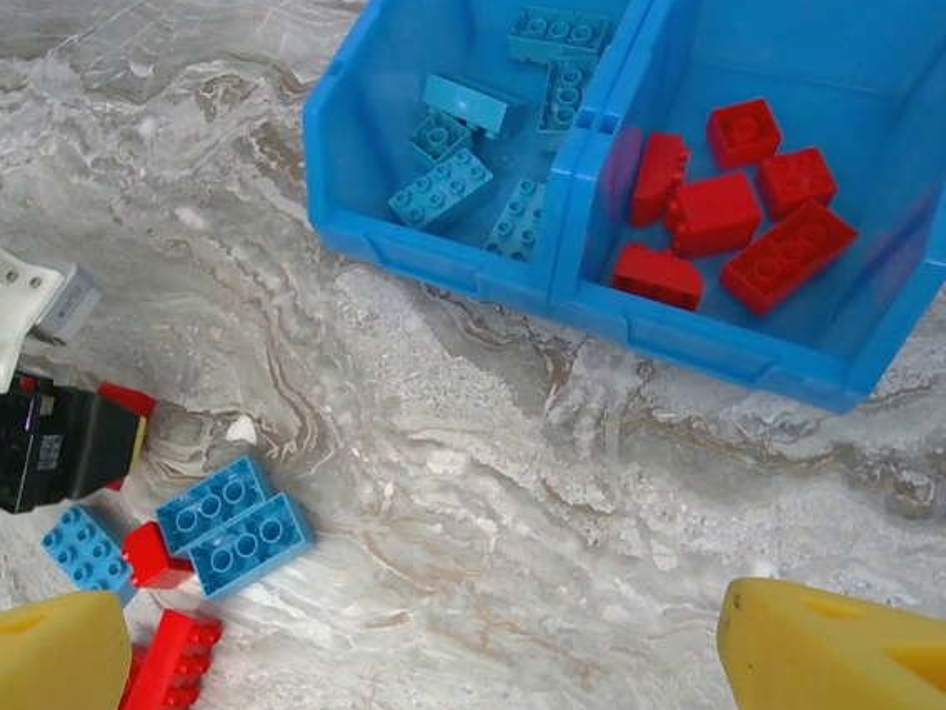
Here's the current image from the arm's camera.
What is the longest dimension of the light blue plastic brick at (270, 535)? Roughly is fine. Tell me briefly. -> 7 centimeters end to end.
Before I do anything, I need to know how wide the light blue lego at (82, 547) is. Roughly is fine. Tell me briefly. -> Around 3 centimeters, I'd say.
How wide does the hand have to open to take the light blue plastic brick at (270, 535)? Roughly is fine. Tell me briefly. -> About 4 centimeters across.
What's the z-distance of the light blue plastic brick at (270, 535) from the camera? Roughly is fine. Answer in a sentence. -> I'd estimate 37 centimeters.
